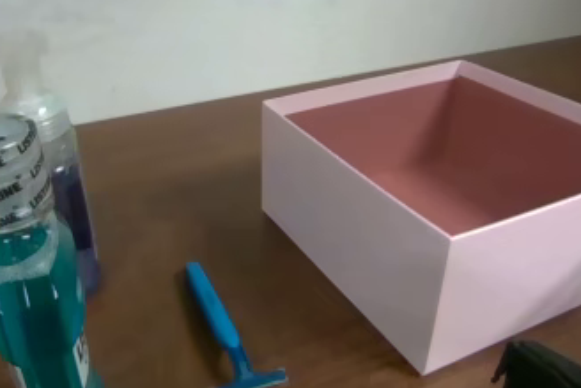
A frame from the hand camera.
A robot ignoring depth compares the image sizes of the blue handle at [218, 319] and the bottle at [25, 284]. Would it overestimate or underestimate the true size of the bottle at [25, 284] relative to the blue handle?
overestimate
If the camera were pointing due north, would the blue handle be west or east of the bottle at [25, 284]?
east
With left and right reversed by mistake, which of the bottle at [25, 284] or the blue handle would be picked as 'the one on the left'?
the blue handle
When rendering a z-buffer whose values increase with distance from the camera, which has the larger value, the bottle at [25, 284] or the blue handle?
the blue handle
